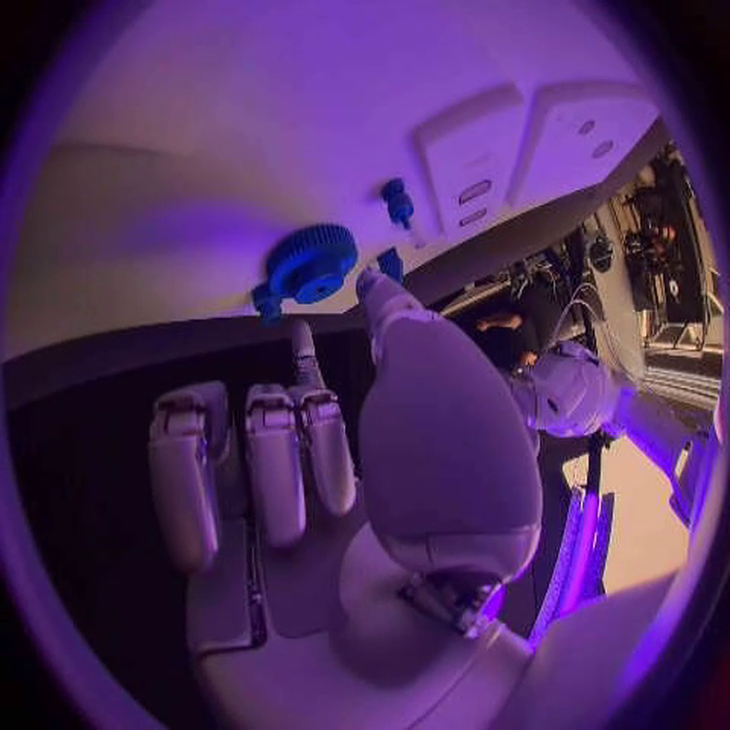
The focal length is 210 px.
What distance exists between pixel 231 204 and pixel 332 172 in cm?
4.3

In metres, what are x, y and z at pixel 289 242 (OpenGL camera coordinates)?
(-0.038, 0.054, -0.102)

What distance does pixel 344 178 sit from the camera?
0.08 m

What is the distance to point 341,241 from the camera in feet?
0.36

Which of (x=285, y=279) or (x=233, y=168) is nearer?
(x=233, y=168)

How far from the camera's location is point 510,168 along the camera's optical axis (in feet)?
0.28

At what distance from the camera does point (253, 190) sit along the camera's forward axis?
2.51 inches

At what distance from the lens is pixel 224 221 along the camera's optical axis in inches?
2.71

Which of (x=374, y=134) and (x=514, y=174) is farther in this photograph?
(x=514, y=174)

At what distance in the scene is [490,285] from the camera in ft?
4.08

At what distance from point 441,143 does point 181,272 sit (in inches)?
5.21

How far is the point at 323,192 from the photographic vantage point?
82mm

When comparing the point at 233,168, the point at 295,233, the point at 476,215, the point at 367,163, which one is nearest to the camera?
the point at 233,168

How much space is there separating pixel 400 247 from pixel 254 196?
13.3 centimetres

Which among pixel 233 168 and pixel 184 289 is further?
pixel 184 289

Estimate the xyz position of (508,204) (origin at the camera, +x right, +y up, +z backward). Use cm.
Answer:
(13.1, 11.3, -13.0)

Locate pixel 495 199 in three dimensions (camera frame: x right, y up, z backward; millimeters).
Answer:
(105, 103, -119)

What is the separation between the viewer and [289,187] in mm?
71

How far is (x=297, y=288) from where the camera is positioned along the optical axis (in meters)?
0.12

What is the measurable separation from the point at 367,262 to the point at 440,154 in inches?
4.26

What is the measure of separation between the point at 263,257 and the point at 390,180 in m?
0.08

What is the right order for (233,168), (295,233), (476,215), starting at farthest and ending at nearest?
(476,215), (295,233), (233,168)

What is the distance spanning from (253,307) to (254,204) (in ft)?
0.32
